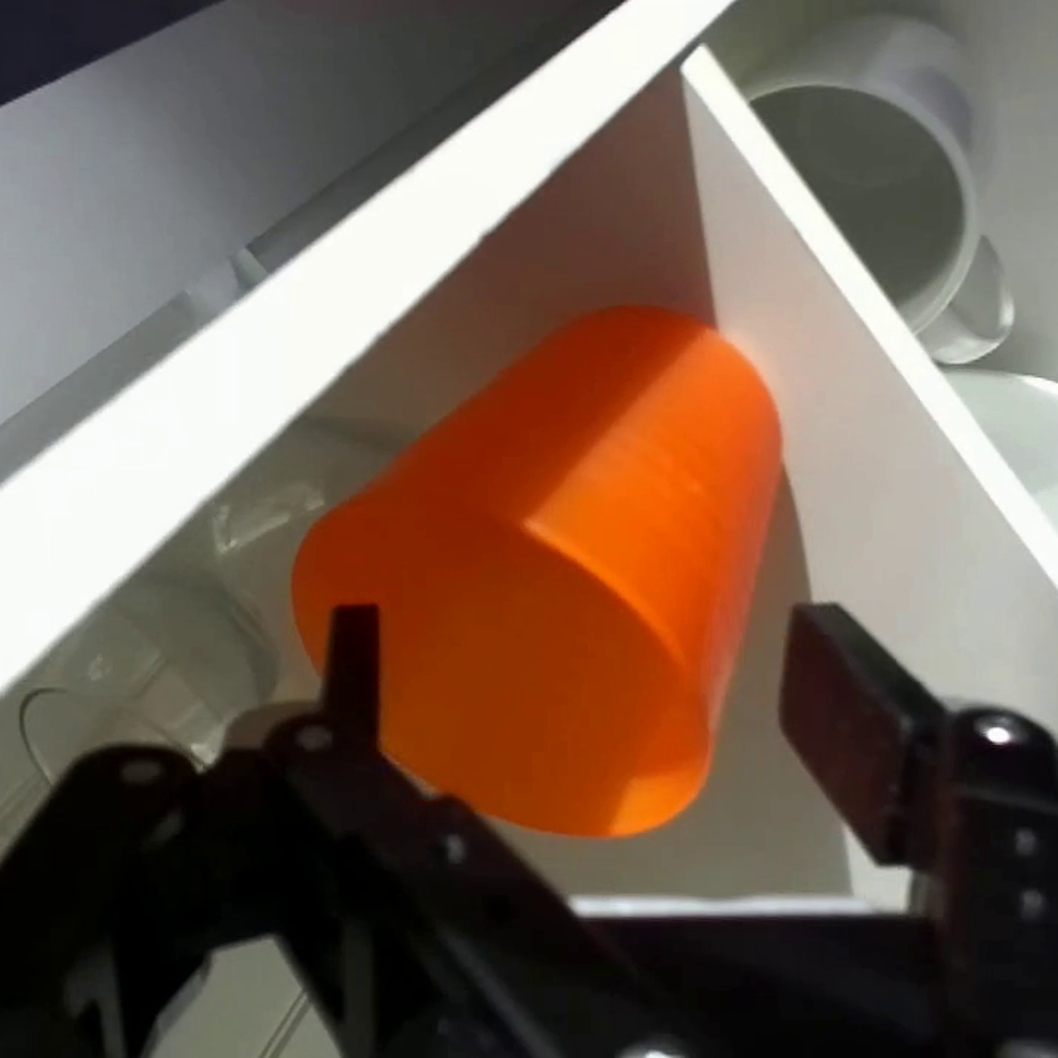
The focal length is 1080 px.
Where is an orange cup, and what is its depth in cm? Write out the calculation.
Location: (614, 485)
Endpoints: (450, 414), (715, 736)
Size in pixels = √((715 − 450)² + (736 − 414)²) = 417 px
Real size ≈ 6.9 cm
Distance from the camera = focal length × real size / size in pixels = 1080 × 6.9 / 417 = 17.9 cm
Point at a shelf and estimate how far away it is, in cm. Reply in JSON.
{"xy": [908, 516], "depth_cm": 22.0}
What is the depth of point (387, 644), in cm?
18.7
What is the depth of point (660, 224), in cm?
20.8
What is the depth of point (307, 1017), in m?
0.387
